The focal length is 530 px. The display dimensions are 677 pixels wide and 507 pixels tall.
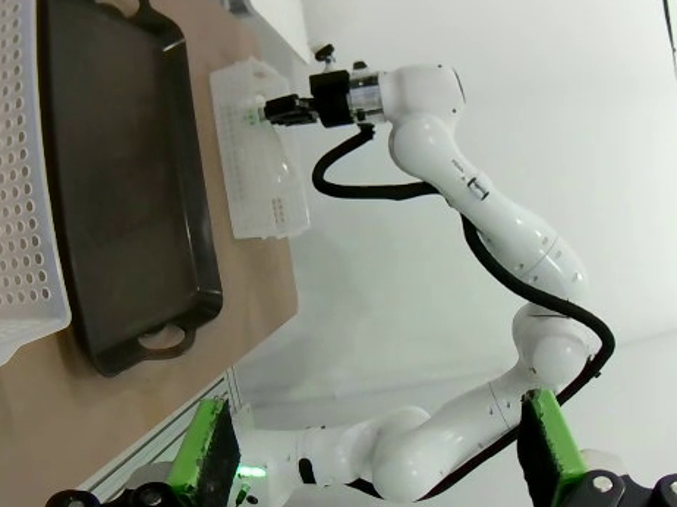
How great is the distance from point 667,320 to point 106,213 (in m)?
1.807

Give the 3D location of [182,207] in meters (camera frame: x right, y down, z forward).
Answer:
(-0.197, -0.058, 0.652)

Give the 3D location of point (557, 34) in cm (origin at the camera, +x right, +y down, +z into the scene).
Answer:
(69.9, -70.4, 151.0)

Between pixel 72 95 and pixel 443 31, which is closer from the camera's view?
pixel 72 95

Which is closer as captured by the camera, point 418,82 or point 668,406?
point 418,82

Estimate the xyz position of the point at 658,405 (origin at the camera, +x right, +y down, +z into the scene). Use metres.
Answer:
(1.181, 0.570, 1.672)

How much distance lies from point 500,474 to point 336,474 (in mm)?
1068

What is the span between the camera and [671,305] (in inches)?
63.23

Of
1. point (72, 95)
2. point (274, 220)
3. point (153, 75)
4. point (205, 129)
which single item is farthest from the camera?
point (274, 220)

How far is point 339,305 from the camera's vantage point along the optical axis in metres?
1.859

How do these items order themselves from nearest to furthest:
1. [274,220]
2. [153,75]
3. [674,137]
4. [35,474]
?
[35,474] → [153,75] → [274,220] → [674,137]

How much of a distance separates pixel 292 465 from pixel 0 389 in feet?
2.424

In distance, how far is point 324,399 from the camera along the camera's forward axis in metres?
1.979

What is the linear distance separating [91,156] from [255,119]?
355mm

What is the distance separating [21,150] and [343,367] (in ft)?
5.559

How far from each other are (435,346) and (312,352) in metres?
0.443

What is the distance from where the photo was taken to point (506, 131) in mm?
1613

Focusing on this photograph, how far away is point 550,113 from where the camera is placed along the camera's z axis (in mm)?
1573

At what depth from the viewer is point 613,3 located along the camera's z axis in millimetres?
1456

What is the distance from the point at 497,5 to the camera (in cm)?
152.3

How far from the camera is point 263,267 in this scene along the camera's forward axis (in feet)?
2.990

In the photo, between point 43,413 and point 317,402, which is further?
point 317,402

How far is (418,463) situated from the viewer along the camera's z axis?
2.832ft
